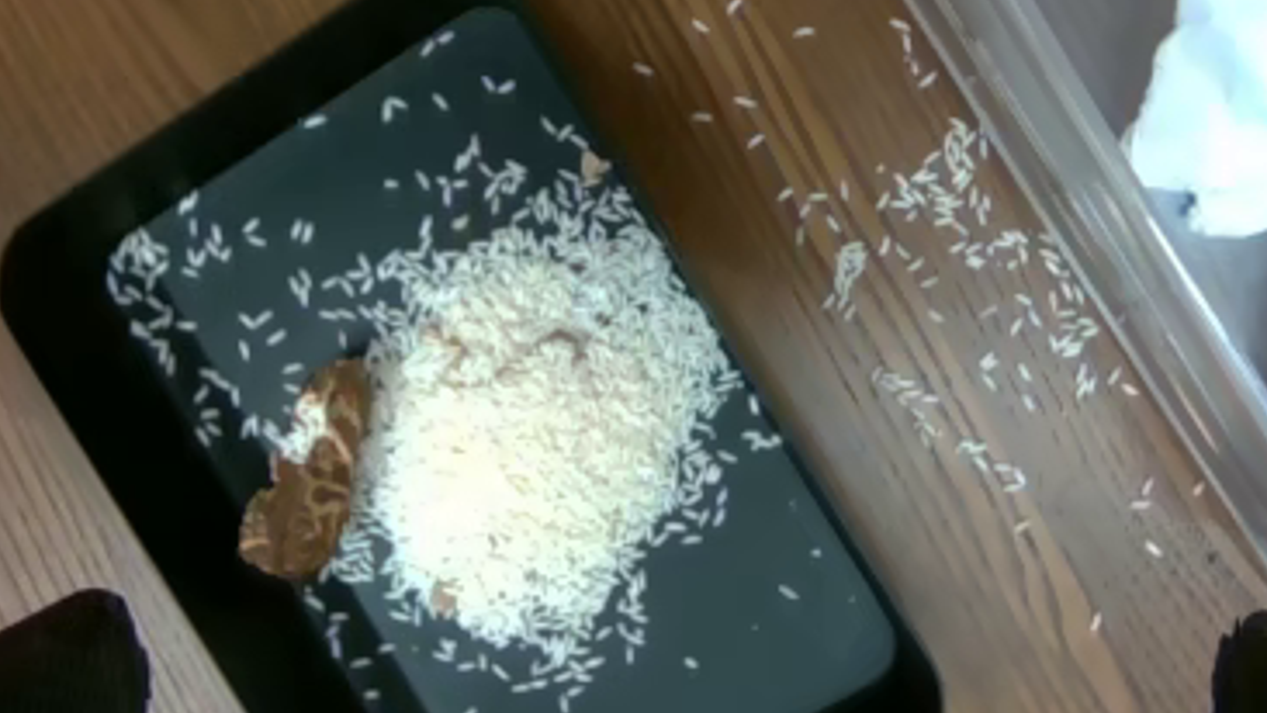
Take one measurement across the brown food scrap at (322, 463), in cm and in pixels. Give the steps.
Real size ≈ 6.7 cm
Edge pixels: (270, 571), (367, 372)
Size in the image = √((367 − 270)² + (571 − 372)²) = 221 px
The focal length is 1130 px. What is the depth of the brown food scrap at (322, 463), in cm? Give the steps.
Distance from the camera = focal length × real size / size in the image = 1130 × 6.7 / 221 = 34.3 cm
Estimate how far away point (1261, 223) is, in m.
0.323
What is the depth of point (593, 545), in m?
0.361
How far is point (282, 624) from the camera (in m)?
0.372
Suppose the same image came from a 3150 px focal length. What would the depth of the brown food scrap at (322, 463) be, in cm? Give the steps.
Distance from the camera = focal length × real size / size in the image = 3150 × 6.7 / 221 = 95.5 cm
